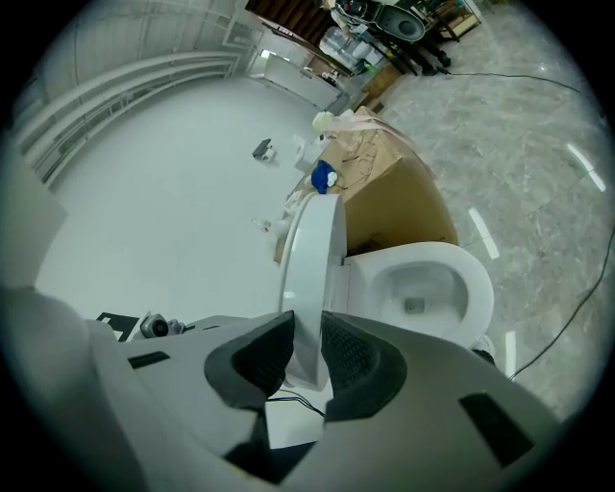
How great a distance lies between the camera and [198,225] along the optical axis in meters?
0.723

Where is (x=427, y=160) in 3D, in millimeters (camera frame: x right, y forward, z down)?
(884, 814, -606)

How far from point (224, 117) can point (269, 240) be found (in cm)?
152.3

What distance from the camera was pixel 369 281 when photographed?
44.2 cm

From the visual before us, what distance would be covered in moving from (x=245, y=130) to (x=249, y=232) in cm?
120.8

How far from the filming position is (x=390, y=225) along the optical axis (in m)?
0.455

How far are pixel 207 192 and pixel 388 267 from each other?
1075mm

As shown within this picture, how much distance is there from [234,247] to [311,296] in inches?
31.84

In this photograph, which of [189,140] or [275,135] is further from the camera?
[275,135]

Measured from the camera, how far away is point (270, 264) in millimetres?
873

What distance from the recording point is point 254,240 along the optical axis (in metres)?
0.876

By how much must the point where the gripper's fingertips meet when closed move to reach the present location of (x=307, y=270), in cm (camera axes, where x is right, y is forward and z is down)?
(0.6, 1.4, -2.9)

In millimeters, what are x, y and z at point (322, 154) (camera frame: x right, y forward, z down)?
(88, 809, -541)

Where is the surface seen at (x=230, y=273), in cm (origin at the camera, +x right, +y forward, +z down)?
(-42.6, 73.1, 17.0)

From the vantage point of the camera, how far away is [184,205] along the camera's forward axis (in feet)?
2.320

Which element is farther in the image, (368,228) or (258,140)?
(258,140)

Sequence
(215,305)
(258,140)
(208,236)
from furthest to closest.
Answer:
1. (258,140)
2. (208,236)
3. (215,305)

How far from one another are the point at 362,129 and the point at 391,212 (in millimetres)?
296

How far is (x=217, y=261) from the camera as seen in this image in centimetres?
71.7

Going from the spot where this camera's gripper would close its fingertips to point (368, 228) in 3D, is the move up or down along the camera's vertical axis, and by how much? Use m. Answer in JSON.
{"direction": "up", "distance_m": 0.103}

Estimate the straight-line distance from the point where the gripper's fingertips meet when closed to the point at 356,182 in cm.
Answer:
40.4

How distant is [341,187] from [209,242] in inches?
29.06

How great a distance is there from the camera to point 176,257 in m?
0.603

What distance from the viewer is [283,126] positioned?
5.453 ft

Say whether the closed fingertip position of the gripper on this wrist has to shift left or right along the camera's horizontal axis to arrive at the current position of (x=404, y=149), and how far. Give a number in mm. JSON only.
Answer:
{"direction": "right", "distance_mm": 271}

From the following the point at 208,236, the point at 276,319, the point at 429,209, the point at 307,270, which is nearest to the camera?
the point at 276,319

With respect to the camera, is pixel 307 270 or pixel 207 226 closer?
pixel 307 270
